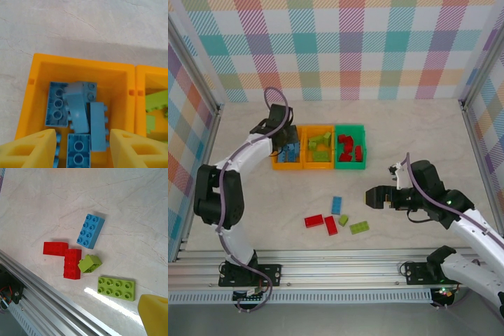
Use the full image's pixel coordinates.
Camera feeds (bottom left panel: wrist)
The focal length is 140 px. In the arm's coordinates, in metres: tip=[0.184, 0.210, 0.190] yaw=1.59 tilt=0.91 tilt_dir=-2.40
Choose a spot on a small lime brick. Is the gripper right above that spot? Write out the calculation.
Small lime brick: pixel (90, 263)
Where the gripper would land: (140, 284)
Gap right in the picture ≈ -0.072 m
Gap up in the picture ≈ 0.035 m
Picture right, in the arm's axes = (cos(yaw), sin(yaw)) = (cos(1.59), sin(1.59)) = (-0.019, 1.000)
Picture up, in the arm's axes = (-sin(yaw), cos(yaw)) = (-1.000, -0.019)
Move = gap right × picture right + gap up × picture up = -0.072 × (-0.019, 1.000) + 0.035 × (-1.000, -0.019) = (-0.034, -0.073) m
New position = tip + move = (0.184, 0.210) + (-0.034, -0.073) = (0.150, 0.137) m
Distance to move = √((-0.034)² + (-0.073)²) = 0.081 m
Lined up (within 0.02 m)? 0.081 ≥ 0.02, so no
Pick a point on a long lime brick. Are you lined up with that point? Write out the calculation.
Long lime brick: pixel (116, 288)
Where the gripper would land: (140, 284)
Gap right in the picture ≈ -0.036 m
Gap up in the picture ≈ -0.007 m
Picture right, in the arm's axes = (cos(yaw), sin(yaw)) = (cos(1.59), sin(1.59)) = (-0.019, 1.000)
Picture up, in the arm's axes = (-sin(yaw), cos(yaw)) = (-1.000, -0.019)
Move = gap right × picture right + gap up × picture up = -0.036 × (-0.019, 1.000) + (-0.007) × (-1.000, -0.019) = (0.008, -0.036) m
New position = tip + move = (0.184, 0.210) + (0.008, -0.036) = (0.192, 0.174) m
Distance to move = √(0.008² + (-0.036)²) = 0.037 m
Lined up (within 0.02 m)? 0.037 ≥ 0.02, so no
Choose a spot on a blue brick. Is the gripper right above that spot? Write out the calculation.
Blue brick: pixel (90, 231)
Where the gripper would land: (140, 284)
Gap right in the picture ≈ -0.074 m
Gap up in the picture ≈ 0.098 m
Picture right, in the arm's axes = (cos(yaw), sin(yaw)) = (cos(1.59), sin(1.59)) = (-0.019, 1.000)
Picture up, in the arm's axes = (-sin(yaw), cos(yaw)) = (-1.000, -0.019)
Move = gap right × picture right + gap up × picture up = -0.074 × (-0.019, 1.000) + 0.098 × (-1.000, -0.019) = (-0.097, -0.076) m
New position = tip + move = (0.184, 0.210) + (-0.097, -0.076) = (0.087, 0.134) m
Distance to move = √((-0.097)² + (-0.076)²) = 0.123 m
Lined up (within 0.02 m)? 0.123 ≥ 0.02, so no
